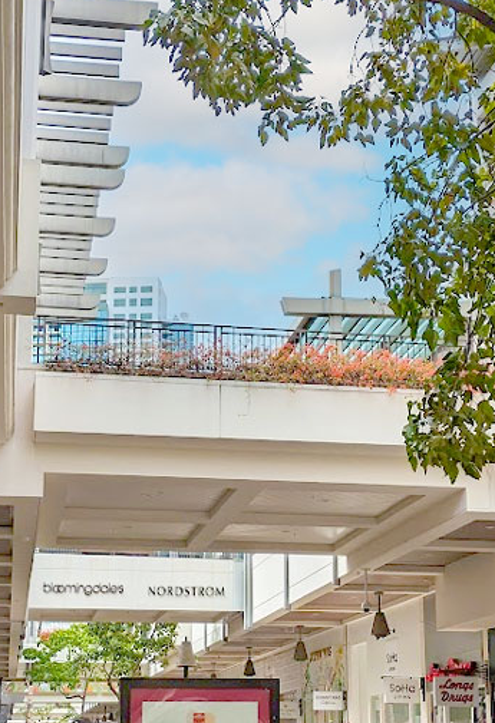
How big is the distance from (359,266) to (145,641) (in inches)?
1759

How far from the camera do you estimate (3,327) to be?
35.9ft

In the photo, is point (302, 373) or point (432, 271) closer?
point (432, 271)

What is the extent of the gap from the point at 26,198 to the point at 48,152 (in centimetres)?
1019

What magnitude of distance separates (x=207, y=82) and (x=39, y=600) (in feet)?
91.8

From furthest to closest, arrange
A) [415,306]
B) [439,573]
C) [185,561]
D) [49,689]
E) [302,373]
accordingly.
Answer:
[49,689]
[185,561]
[439,573]
[302,373]
[415,306]

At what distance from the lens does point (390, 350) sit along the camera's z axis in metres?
17.6

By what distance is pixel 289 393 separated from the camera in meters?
16.7

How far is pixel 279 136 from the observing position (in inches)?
278

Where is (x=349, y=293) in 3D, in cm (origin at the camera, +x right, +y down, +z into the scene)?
(197, -130, 2559)

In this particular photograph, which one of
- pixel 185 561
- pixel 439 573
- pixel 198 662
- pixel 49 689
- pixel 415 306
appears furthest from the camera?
pixel 49 689

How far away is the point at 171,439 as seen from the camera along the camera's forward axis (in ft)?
54.2

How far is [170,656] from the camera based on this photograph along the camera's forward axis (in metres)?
50.4

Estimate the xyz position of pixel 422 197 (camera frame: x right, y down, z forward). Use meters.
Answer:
(0.92, -0.86, 6.98)

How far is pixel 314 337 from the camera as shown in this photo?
1790cm

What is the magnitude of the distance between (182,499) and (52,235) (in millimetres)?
5817

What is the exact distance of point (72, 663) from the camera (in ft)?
192

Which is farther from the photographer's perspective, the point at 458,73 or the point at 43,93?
the point at 43,93

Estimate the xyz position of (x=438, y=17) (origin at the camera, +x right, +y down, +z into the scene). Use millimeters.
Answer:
(997, -1789, 7029)

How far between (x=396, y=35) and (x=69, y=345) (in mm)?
9801

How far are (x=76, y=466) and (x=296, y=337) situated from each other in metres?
3.46

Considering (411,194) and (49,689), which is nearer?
(411,194)

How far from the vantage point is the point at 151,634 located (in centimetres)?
5150
